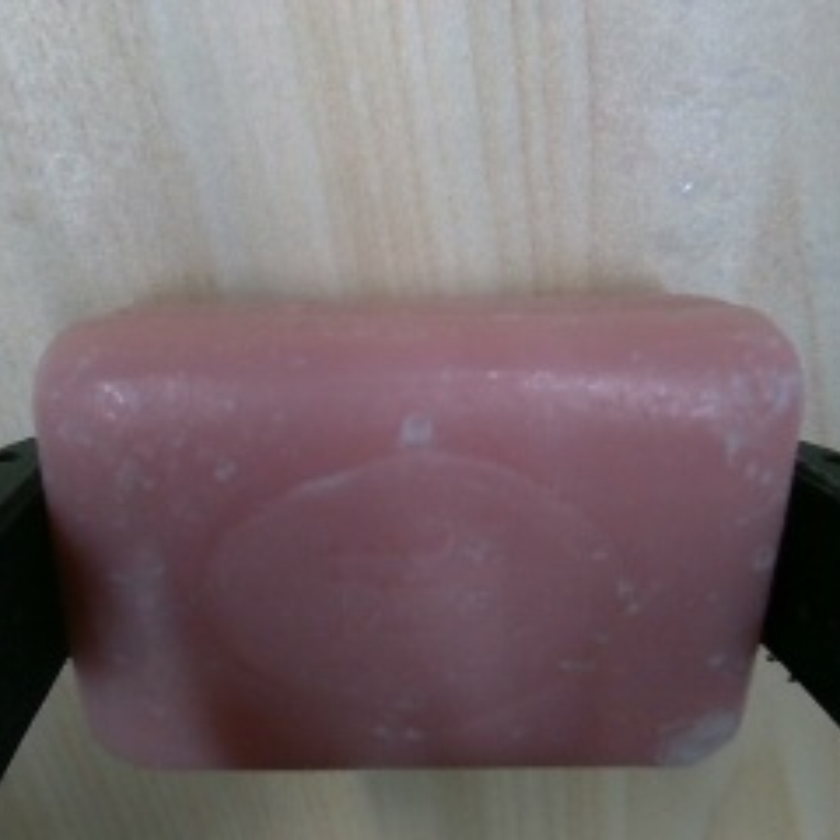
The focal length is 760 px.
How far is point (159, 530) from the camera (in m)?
0.072
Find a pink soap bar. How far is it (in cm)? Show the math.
Pixel: (418, 512)
Opposite edges: (54, 530), (778, 530)
Size in pixels = 778 - 54 = 724 px
Physical size ≈ 7.0 cm
Depth = focal length * physical size / size in pixels = 760 * 7.0 / 724 = 7.3 cm
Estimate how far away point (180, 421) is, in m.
0.068
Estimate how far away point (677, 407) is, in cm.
6.7
